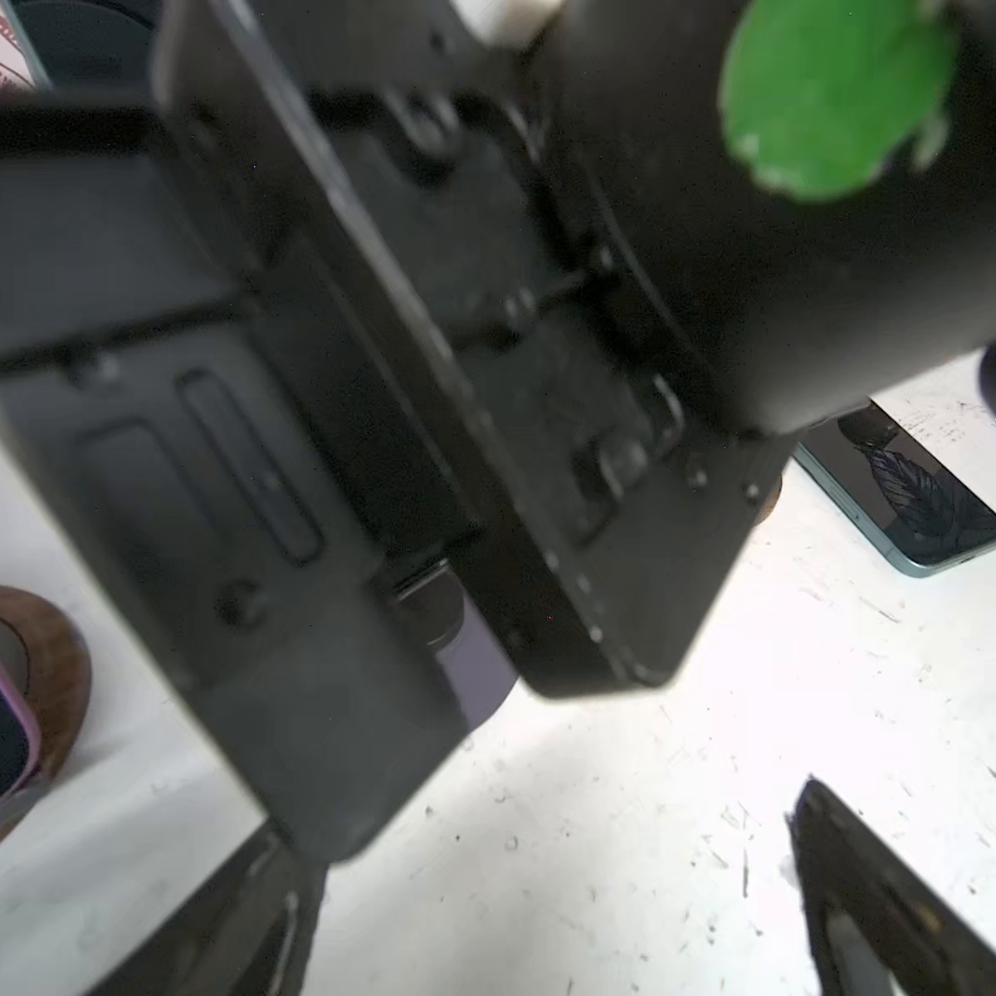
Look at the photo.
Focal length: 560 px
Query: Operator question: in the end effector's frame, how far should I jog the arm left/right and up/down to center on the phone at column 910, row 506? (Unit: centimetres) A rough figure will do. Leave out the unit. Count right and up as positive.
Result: +17, -4
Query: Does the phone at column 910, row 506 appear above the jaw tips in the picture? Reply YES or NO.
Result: YES
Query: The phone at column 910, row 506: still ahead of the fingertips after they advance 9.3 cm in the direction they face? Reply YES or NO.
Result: YES
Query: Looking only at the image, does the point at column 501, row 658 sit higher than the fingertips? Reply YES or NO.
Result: YES
